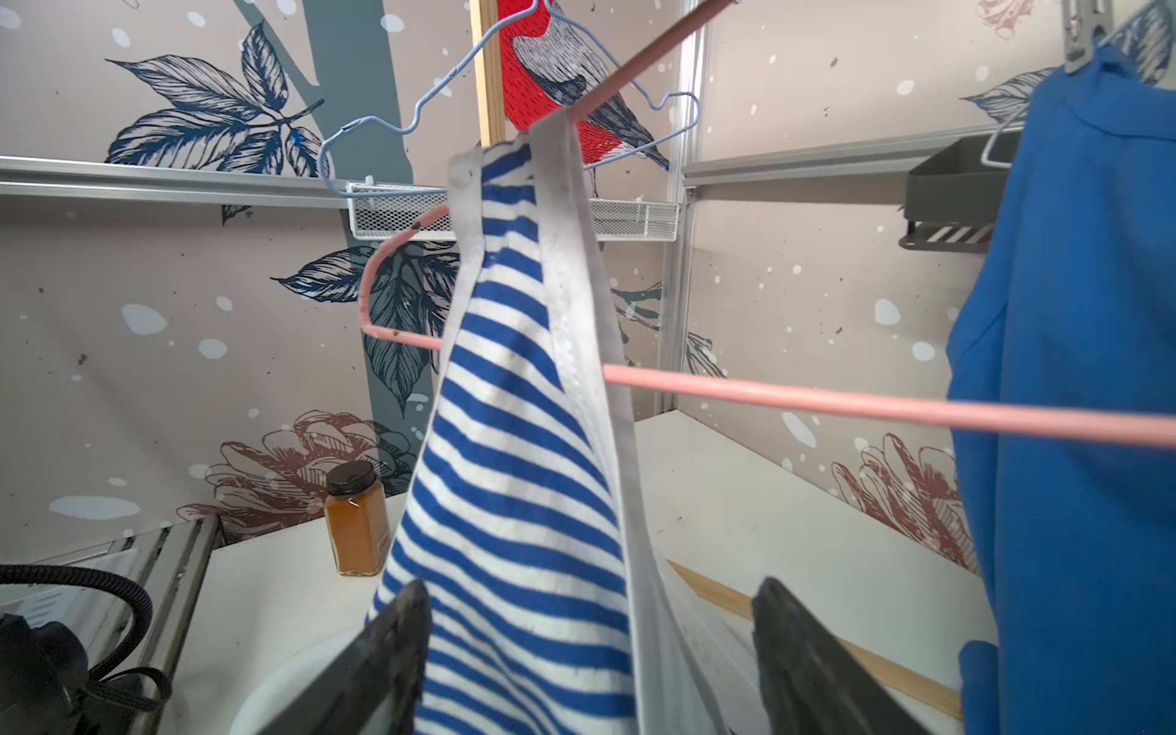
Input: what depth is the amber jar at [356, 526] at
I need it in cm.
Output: 41.2
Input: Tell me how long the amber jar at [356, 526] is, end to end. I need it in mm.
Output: 113
